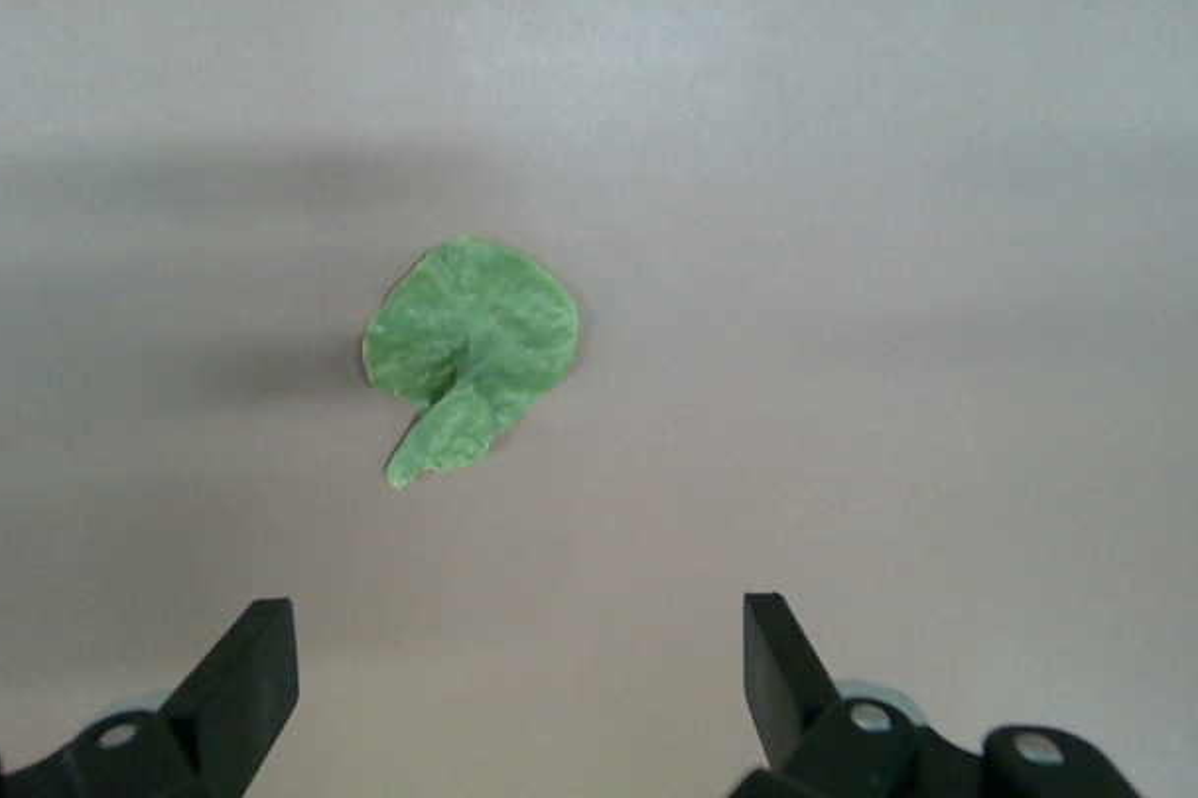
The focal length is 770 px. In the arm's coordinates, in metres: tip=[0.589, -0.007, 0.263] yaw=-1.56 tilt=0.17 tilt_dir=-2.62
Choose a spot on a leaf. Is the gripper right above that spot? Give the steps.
Leaf: at (473, 335)
Going straight down, the gripper lands at: (505, 312)
Gap right in the picture ≈ -0.018 m
Gap up in the picture ≈ -0.013 m
Picture right, in the arm's axes = (cos(yaw), sin(yaw)) = (cos(-1.56), sin(-1.56)) = (0.011, -1.000)
Picture up, in the arm's axes = (-sin(yaw), cos(yaw)) = (1.000, 0.011)
Move = gap right × picture right + gap up × picture up = -0.018 × (0.011, -1.000) + (-0.013) × (1.000, 0.011) = (-0.013, 0.018) m
Goal = tip + move = (0.589, -0.007) + (-0.013, 0.018) = (0.576, 0.011) m
Distance to move = √((-0.013)² + 0.018²) = 0.022 m
Lined up (within 0.02 m)? 0.022 ≥ 0.02, so no
